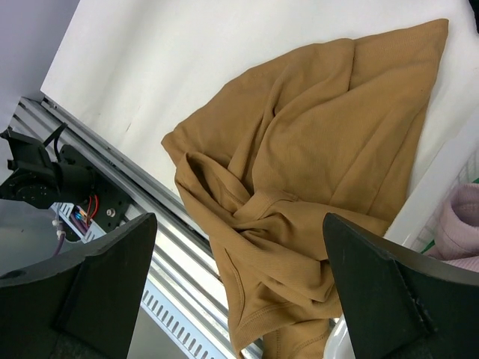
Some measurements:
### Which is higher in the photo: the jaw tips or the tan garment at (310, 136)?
the tan garment at (310, 136)

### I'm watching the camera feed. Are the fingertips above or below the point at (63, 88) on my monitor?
below

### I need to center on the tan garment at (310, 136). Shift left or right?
right

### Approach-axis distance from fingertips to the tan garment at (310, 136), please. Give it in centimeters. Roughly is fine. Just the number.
17

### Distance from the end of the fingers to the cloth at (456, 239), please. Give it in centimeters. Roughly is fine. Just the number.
16

